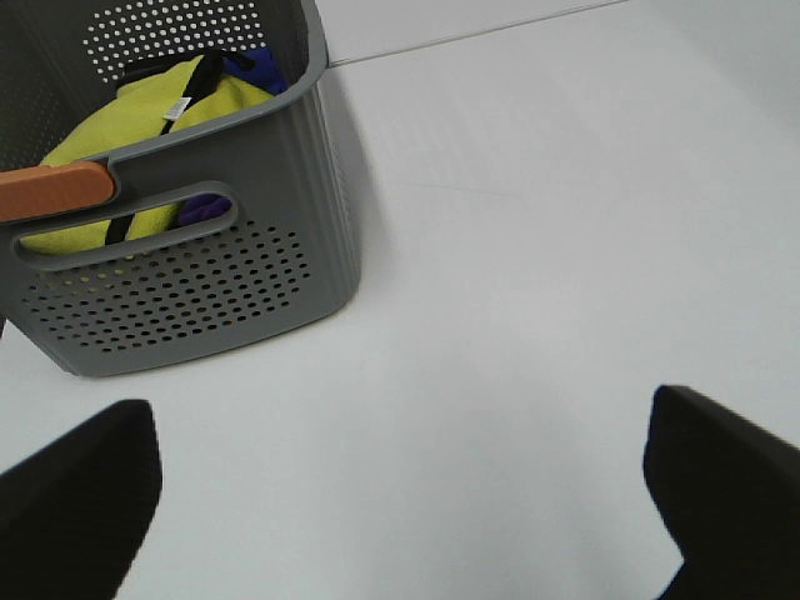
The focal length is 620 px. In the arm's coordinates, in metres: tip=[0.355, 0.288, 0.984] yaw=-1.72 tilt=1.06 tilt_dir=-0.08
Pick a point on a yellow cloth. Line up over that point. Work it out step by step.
Yellow cloth: at (150, 124)
Where the gripper would land: below the image
Gap right in the image: about -0.200 m
Gap up in the image: about 0.329 m
Image right, in the arm's axes = (cos(yaw), sin(yaw)) = (cos(-1.72), sin(-1.72)) = (-0.149, -0.989)
Image up, in the arm's axes = (-sin(yaw), cos(yaw)) = (0.989, -0.149)
Move = gap right * image right + gap up * image up = -0.200 * (-0.149, -0.989) + 0.329 * (0.989, -0.149) = (0.355, 0.149) m
Goal = tip + move = (0.355, 0.288) + (0.355, 0.149) = (0.710, 0.437) m
Distance to move = sqrt(0.355^2 + 0.149^2) = 0.385 m
Lined up before moving (within 0.02 m)? 0.385 >= 0.02, so no
